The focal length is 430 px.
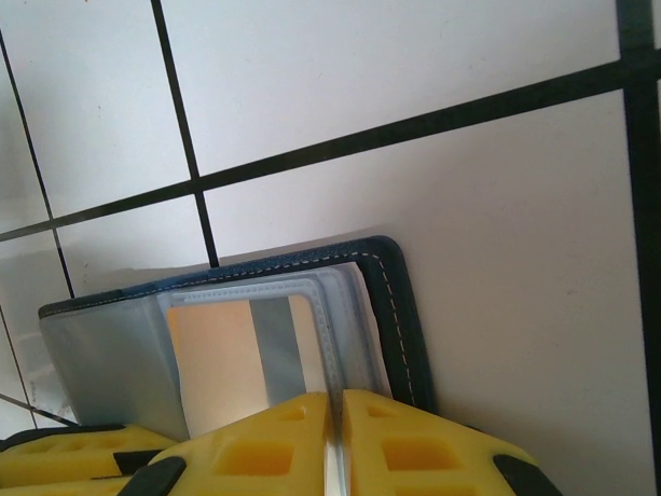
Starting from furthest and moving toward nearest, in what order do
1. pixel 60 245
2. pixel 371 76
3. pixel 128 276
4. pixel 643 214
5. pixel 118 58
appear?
pixel 60 245 → pixel 128 276 → pixel 118 58 → pixel 371 76 → pixel 643 214

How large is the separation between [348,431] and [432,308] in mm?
28

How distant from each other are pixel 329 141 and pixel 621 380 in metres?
0.068

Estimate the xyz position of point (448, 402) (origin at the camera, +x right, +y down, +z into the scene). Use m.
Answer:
(0.024, 0.032, 0.087)

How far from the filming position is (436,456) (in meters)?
0.070

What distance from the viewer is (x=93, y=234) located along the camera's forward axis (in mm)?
159

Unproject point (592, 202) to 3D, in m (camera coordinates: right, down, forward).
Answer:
(0.040, -0.007, 0.065)

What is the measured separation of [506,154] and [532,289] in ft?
0.077

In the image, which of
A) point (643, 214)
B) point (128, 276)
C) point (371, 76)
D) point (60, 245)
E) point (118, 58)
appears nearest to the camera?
point (643, 214)

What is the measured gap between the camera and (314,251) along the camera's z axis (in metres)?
0.097

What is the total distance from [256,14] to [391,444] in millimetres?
91

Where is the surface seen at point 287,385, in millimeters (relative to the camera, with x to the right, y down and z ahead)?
(-10, 33, 102)

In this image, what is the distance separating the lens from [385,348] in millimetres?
89

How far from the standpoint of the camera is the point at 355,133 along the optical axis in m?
0.086

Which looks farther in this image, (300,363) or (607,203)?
(300,363)

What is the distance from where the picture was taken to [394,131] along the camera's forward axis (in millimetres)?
81

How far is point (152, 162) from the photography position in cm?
12.8

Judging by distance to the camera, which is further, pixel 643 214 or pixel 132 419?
pixel 132 419

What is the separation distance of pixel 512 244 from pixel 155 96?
0.337ft

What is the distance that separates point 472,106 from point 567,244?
2.8 cm

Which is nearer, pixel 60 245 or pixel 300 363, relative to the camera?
pixel 300 363

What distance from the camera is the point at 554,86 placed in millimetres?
65

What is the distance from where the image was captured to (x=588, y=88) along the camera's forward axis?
63 mm
